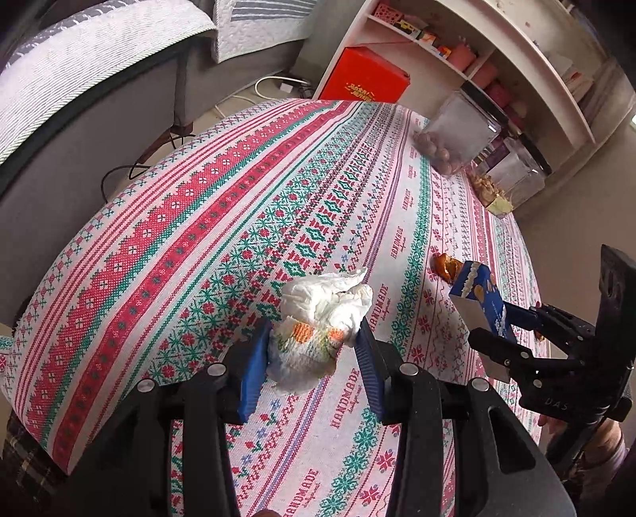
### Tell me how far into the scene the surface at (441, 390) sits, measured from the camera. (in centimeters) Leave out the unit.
7

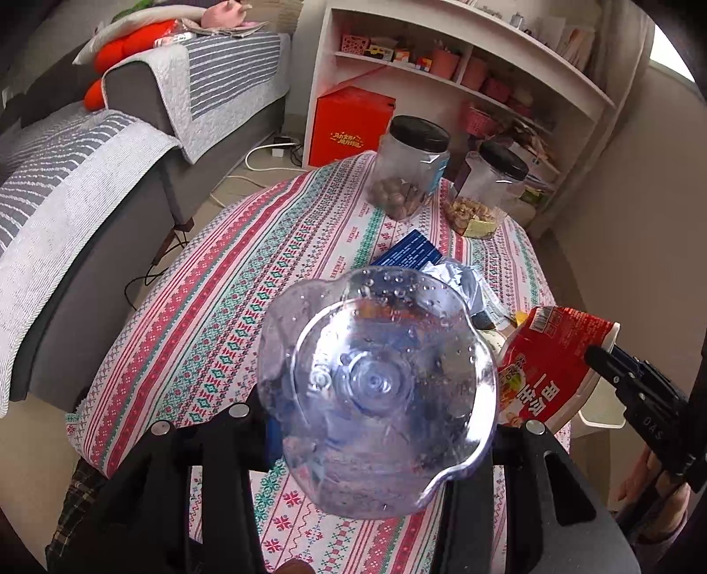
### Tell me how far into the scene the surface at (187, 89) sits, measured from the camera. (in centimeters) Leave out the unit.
41

